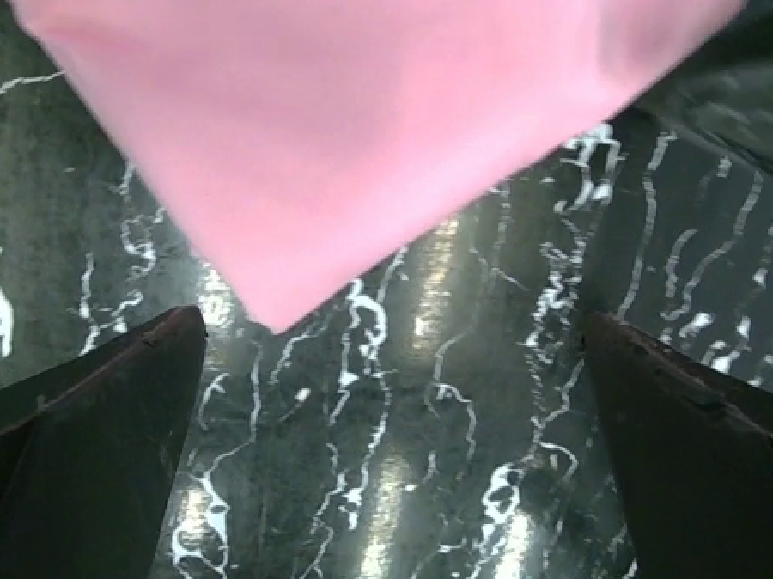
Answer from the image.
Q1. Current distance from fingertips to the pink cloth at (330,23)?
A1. 3.9 inches

